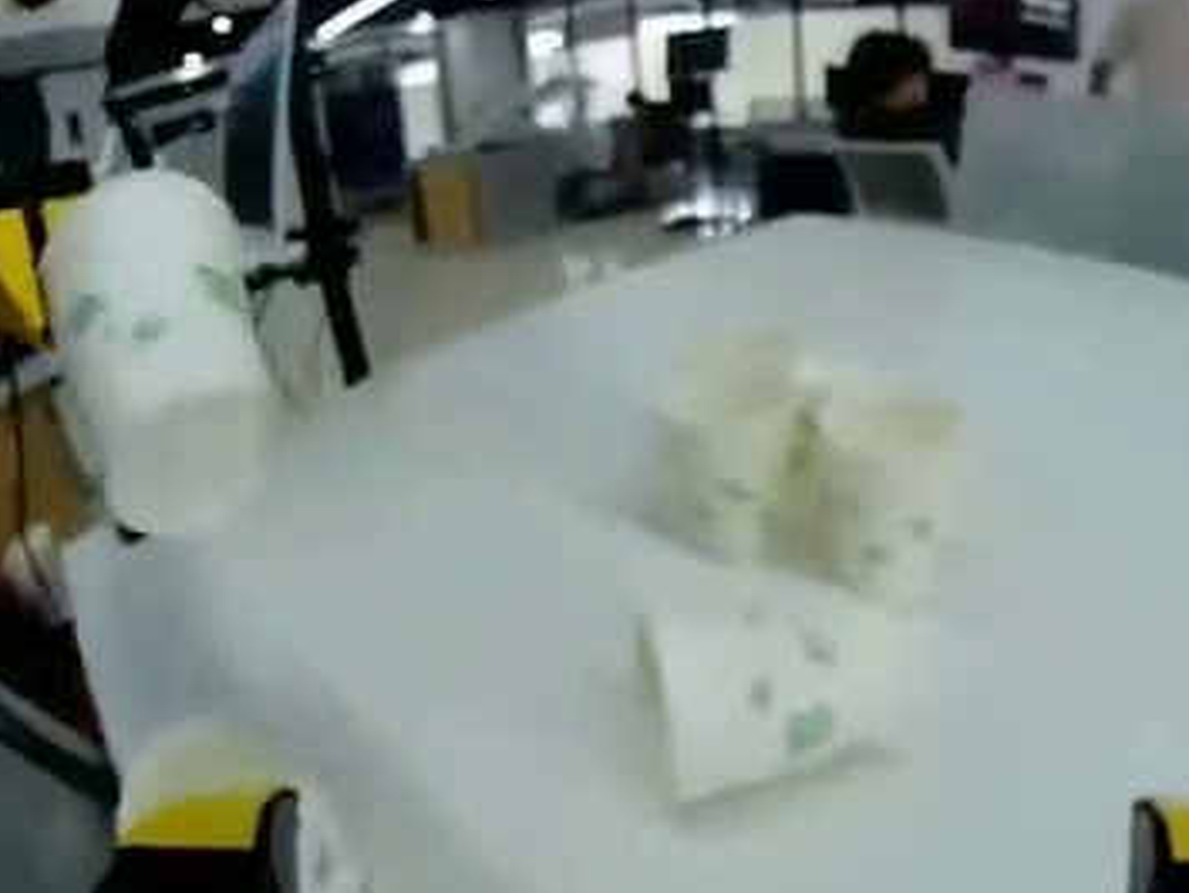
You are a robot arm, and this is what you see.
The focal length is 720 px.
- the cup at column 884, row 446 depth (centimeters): 30.8
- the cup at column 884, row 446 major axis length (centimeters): 9.9
